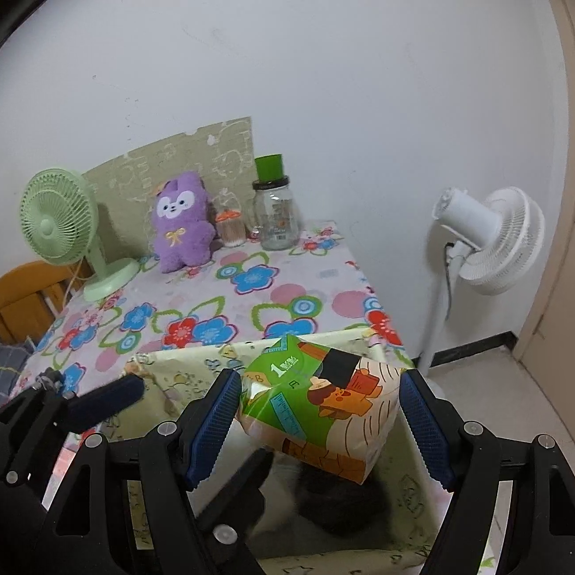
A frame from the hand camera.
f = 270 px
I'm wondering whether the jar is less wide than 15 cm. Answer yes or no.
Yes
From the camera's point of view, is the jar or the pale printed fabric bin farther away?
The jar
The flowered table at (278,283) or the colourful tissue pack, which one's closer?
The colourful tissue pack
